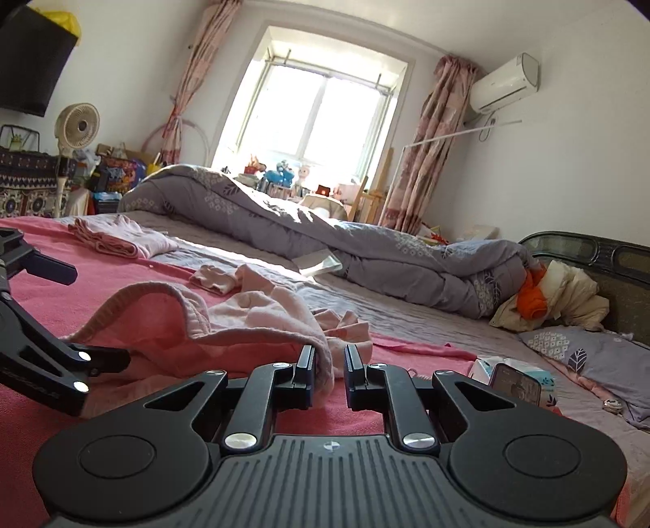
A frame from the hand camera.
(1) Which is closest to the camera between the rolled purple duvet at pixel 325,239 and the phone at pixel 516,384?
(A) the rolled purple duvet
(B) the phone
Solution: B
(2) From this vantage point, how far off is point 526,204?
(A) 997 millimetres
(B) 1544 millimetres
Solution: B
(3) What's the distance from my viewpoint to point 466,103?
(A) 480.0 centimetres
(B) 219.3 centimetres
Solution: B
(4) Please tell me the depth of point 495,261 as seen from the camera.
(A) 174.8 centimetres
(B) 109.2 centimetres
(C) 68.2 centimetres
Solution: B
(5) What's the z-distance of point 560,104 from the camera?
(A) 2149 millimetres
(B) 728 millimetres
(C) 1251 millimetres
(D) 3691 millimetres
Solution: C
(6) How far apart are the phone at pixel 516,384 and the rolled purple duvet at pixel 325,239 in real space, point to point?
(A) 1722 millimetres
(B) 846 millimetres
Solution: B
